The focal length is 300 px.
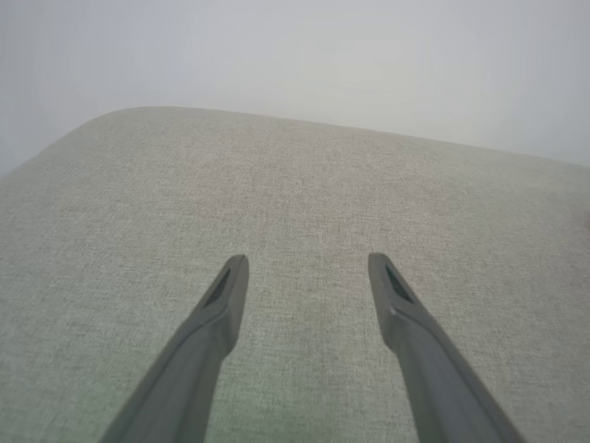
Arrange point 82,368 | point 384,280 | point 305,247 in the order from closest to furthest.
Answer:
point 384,280 < point 82,368 < point 305,247

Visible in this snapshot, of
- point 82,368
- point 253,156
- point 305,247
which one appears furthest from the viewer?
point 253,156

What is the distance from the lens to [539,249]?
0.224 metres

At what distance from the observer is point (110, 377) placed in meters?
0.154

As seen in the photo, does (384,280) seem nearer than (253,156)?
Yes

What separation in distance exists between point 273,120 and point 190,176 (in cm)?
16.8

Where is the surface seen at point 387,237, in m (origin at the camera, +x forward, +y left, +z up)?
(0.226, -0.070, -0.012)

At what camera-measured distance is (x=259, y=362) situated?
160 millimetres

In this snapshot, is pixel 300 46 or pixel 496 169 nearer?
pixel 496 169

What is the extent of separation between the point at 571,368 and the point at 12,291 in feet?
1.095

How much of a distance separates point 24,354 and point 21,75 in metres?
0.627

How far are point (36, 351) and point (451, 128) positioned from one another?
2.103 ft

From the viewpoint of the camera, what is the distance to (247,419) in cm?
14.4

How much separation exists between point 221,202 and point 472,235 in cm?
20.5

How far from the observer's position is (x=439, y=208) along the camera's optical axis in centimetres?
25.6

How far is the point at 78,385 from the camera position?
0.150 metres

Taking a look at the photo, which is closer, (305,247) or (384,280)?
(384,280)

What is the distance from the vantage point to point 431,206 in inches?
10.11

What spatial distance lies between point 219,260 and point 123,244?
6.9cm

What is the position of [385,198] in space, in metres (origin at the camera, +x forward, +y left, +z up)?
(0.263, -0.080, 0.021)

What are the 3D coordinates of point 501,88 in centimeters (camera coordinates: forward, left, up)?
(50.5, -37.1, 24.0)

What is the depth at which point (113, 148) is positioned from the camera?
1.063 ft

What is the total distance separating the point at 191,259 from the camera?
204mm
